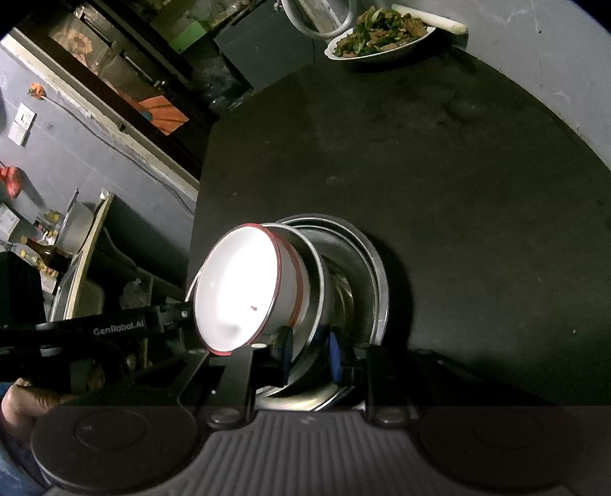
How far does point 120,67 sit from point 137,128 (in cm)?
82.2

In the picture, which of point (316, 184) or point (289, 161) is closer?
point (316, 184)

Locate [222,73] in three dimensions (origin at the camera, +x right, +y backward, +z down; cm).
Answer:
(-54.6, -140.3, -117.7)

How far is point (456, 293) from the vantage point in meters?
0.180

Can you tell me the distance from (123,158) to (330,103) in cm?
81.7

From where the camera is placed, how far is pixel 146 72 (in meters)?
1.112

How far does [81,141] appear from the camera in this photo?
26.44 inches

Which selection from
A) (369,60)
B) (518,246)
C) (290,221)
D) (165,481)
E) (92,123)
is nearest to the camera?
(165,481)

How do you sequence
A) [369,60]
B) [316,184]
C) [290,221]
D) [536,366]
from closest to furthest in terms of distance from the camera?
1. [536,366]
2. [290,221]
3. [316,184]
4. [369,60]

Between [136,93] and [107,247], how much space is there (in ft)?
3.285

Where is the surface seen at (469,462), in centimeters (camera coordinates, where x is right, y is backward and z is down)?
(2.9, -3.6, 3.6)

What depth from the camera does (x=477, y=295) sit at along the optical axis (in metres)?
0.171

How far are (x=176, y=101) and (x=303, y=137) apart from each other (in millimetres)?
1446

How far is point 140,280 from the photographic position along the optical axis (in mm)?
1125

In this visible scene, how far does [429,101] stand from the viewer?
270 millimetres

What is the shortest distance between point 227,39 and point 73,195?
2.835 feet

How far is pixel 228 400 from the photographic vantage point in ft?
0.205

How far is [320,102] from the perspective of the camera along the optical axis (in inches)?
14.76

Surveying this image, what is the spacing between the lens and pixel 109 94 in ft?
2.175

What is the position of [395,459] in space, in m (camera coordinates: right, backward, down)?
(0.015, -0.041, 0.036)

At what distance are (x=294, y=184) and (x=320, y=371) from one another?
220mm

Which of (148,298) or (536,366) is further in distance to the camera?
(148,298)

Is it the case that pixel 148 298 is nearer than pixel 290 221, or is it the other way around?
pixel 290 221
